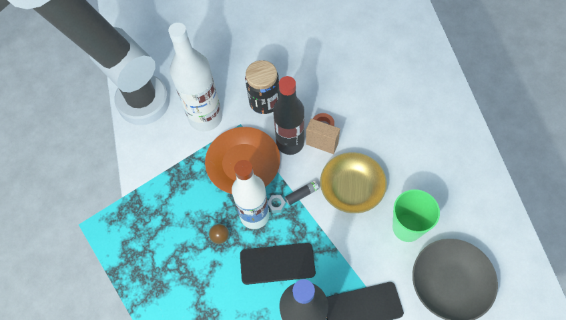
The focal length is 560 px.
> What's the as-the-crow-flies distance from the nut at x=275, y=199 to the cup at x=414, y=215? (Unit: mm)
About 279 millimeters.
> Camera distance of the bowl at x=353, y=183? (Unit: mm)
About 1142 millimeters.
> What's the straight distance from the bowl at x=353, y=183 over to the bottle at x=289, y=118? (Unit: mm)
About 207 millimeters.
